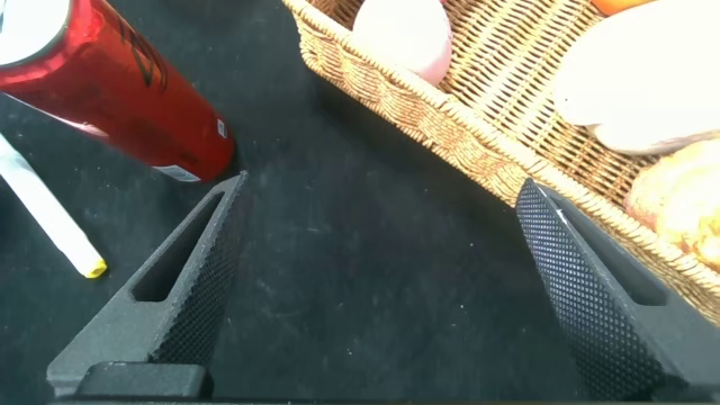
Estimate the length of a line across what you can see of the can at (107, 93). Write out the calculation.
Actual size ≈ 5.1 cm
Opposite edges: (88, 133), (138, 33)
Size in the image = √((138 - 88)² + (133 - 33)²) = 112 px
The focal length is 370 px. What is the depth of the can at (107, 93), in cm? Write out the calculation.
Depth = focal length × actual size / size in the image = 370 × 5.1 / 112 = 16.8 cm
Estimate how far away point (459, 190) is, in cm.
24.7
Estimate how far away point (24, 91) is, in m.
0.133
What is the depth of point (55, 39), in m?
0.125
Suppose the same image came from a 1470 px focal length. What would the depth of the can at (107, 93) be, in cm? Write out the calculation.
Depth = focal length × actual size / size in the image = 1470 × 5.1 / 112 = 66.9 cm
